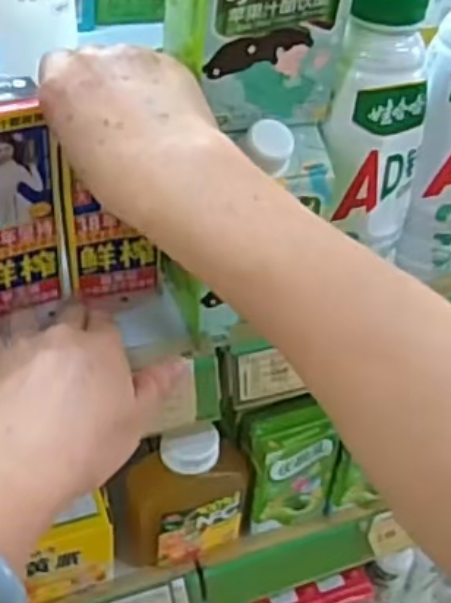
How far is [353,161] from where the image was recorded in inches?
17.29

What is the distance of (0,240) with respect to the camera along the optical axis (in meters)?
0.46

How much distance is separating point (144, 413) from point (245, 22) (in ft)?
0.64

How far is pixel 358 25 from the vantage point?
40.8cm

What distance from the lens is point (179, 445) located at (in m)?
0.58

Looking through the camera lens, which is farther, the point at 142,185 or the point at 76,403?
the point at 76,403

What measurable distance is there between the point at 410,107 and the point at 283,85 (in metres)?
0.07

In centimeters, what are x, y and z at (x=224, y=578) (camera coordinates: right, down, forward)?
(-0.1, 21.7, 66.2)

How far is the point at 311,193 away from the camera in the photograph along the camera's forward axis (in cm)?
42.7

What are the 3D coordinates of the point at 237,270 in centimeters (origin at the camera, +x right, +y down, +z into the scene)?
(0.5, -1.2, 31.7)

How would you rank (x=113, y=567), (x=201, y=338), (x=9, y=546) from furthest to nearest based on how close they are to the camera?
(x=113, y=567)
(x=201, y=338)
(x=9, y=546)

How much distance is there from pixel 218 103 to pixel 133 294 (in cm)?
15.4

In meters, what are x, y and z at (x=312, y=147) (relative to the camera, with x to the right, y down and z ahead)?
(0.046, -0.081, 0.430)

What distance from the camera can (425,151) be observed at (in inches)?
18.69

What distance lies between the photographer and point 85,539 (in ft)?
1.88

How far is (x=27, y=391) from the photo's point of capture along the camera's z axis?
373mm

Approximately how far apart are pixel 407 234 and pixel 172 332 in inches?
6.10

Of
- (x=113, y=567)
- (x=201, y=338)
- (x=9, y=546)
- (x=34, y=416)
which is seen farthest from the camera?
(x=113, y=567)

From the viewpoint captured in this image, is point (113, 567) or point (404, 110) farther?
point (113, 567)

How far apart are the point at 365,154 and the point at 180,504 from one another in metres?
0.29

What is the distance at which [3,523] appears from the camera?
13.16 inches

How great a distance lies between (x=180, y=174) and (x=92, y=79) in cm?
7.1

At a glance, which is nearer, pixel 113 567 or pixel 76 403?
pixel 76 403
